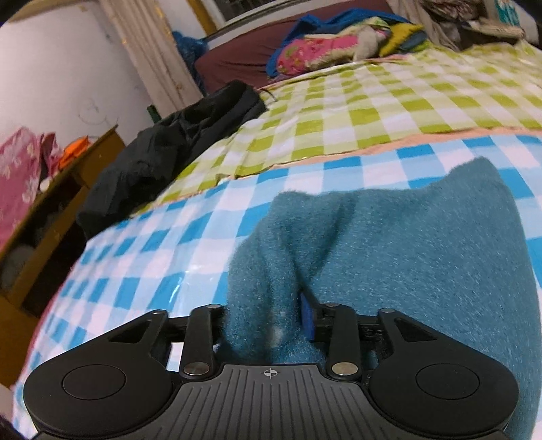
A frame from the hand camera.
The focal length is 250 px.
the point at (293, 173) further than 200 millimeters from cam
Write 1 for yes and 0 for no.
1
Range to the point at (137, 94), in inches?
67.8 inches.
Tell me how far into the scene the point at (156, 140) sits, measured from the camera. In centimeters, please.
54.6 centimeters.
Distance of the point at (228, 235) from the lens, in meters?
0.331 meters.
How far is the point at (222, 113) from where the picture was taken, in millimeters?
659 millimeters.
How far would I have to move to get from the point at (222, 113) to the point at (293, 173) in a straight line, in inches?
16.5 inches.
